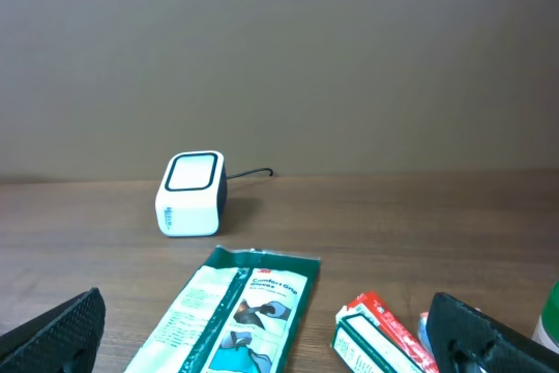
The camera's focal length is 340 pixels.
Operator question: is the green flat package seen at 238,321 on the right of the gripper? Answer yes or no.
no
What's the lateral misalignment of the red-and-white box seen at 383,332 relative to the jaws (centimeters)?
9.6 centimeters to the right
How far forward must the end effector still travel before its fingertips draw level with the green flat package seen at 238,321 (centimeters)?
15.6 centimeters
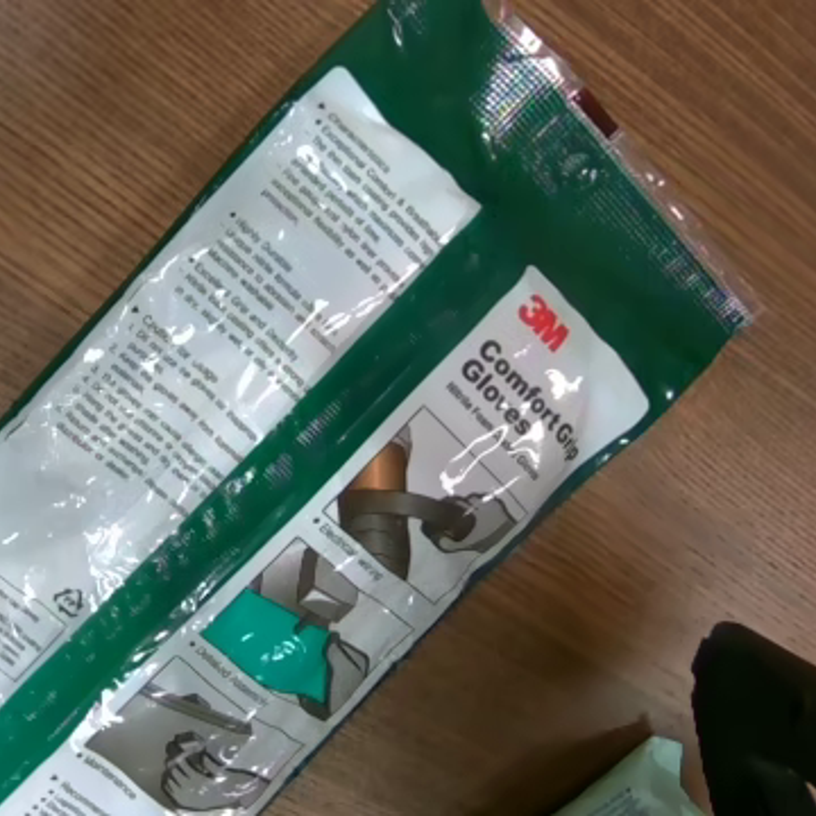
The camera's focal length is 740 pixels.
Operator question: is the glove packet seen at 273,431 on the right of the gripper? Answer yes or no.
no
How far forward must the end effector still travel before its fingertips draw level with the glove packet seen at 273,431 (centimeters)?
9.8 centimeters
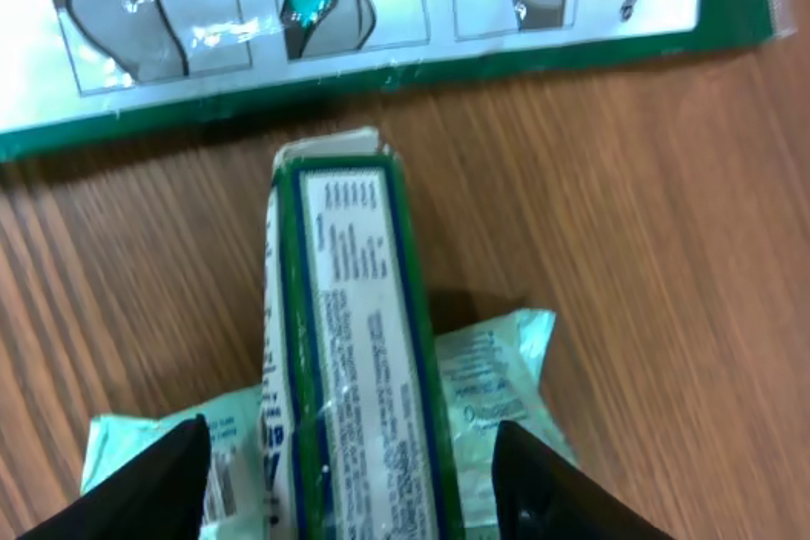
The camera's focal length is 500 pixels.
How far forward must the end effector still travel before its fingertips draw level with the small green-and-white packet seen at 349,341 (centimeters)?
0.6 centimeters
